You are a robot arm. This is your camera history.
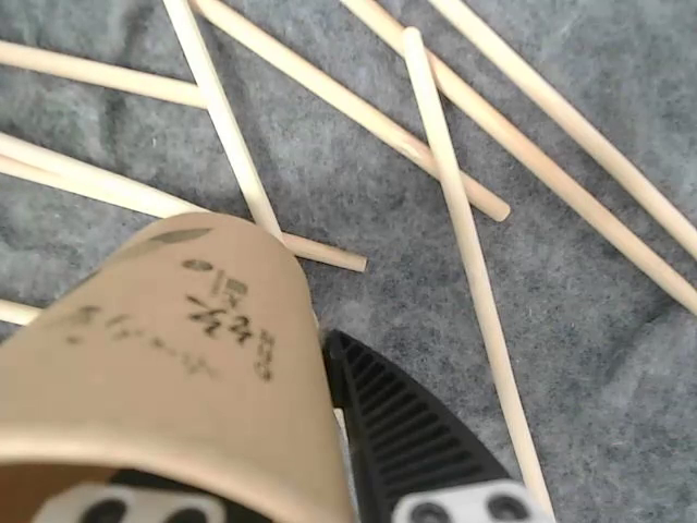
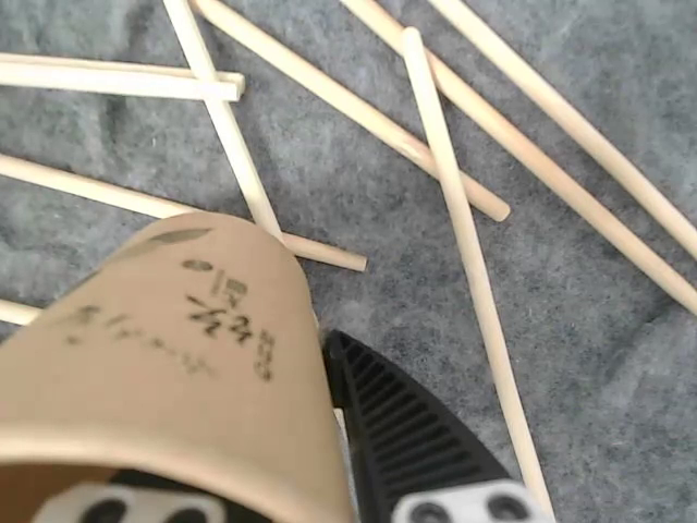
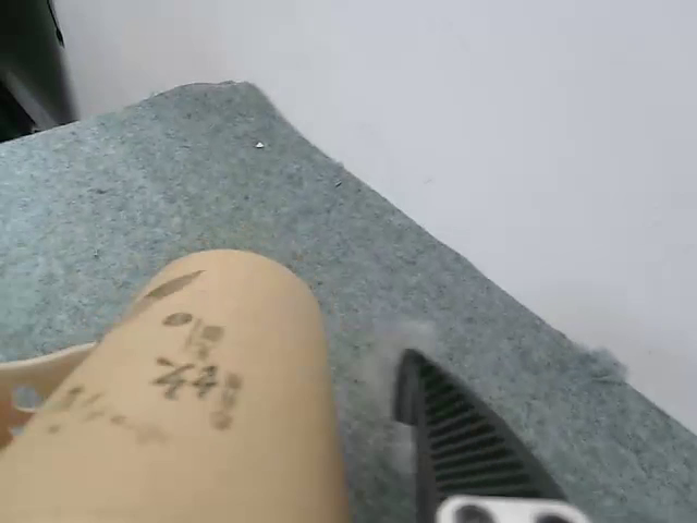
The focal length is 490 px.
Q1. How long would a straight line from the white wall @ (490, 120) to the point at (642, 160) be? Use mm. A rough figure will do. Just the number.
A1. 101

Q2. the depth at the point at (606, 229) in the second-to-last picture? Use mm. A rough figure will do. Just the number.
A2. 142

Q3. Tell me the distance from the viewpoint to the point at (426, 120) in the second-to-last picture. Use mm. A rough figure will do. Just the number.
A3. 137

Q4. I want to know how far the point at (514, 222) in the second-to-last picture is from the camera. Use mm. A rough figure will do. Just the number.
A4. 142

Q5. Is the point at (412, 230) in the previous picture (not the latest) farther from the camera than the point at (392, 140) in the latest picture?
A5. No

